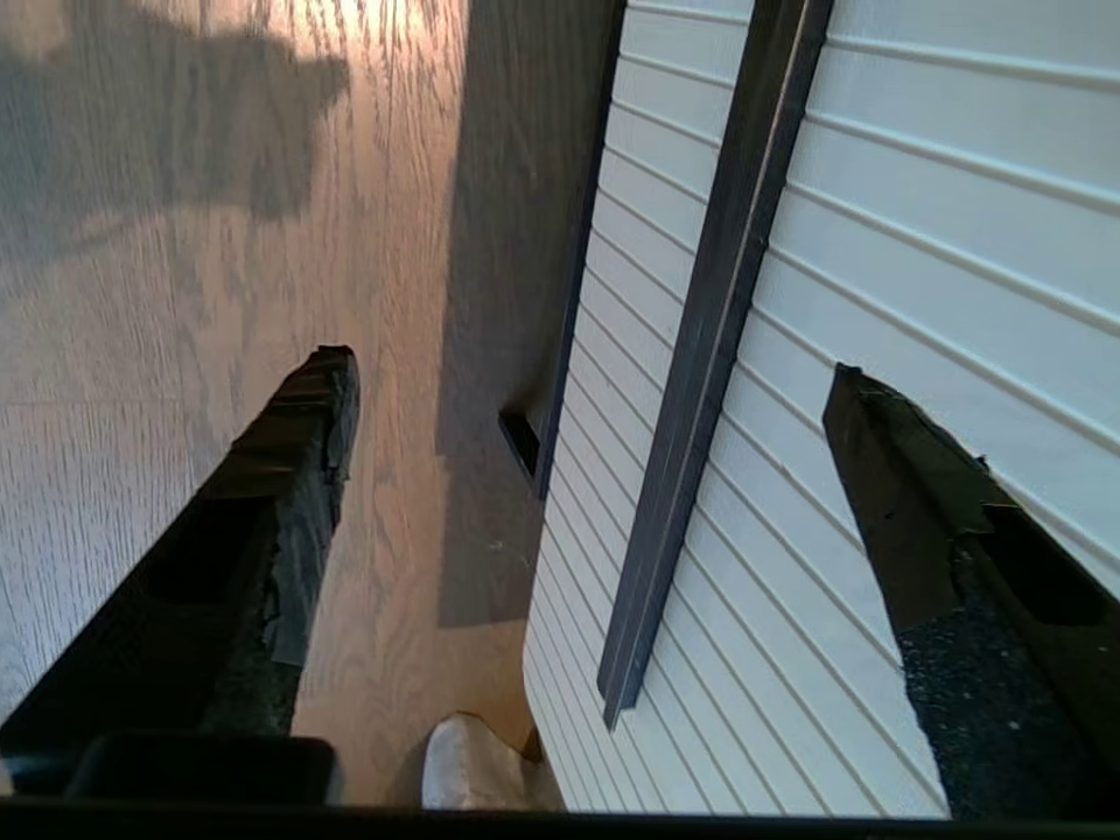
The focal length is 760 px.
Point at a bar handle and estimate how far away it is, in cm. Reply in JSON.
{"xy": [711, 350], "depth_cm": 27.8}
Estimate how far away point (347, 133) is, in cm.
47.0
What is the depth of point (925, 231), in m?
0.195
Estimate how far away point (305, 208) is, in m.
0.484
